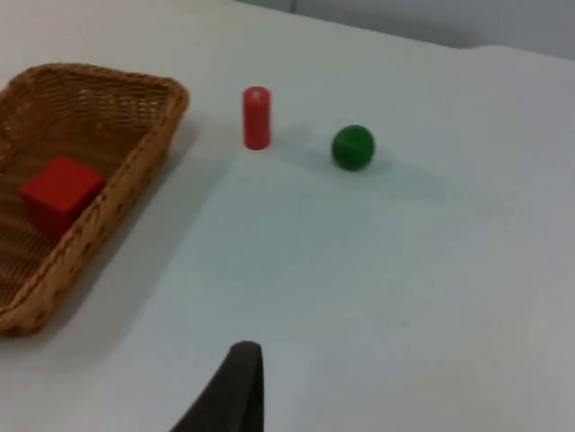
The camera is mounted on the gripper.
Of the two, the surface at <462, 346> and the cylinder at <256, 117>, which is closest to the camera?
A) the surface at <462, 346> B) the cylinder at <256, 117>
Answer:
A
Say how much deeper the surface at <401, 69> sits than the surface at <259, 339>.
A) 257 mm B) 474 mm
Answer:
A
Which is the far one, the surface at <265, 316> or the basket at <98, 77>?
A) the surface at <265, 316> B) the basket at <98, 77>
Answer:
B
What distance is the cube at <62, 192> from the camera at?
A) 150 mm B) 259 mm C) 448 mm
Answer:
C
How far is the cylinder at <256, 117> to the surface at <214, 221>?
A) 77 mm B) 118 mm
Answer:
B
Camera-to-surface at <214, 221> range?
A) 335 mm B) 783 mm C) 1196 mm D) 512 mm
Answer:
D
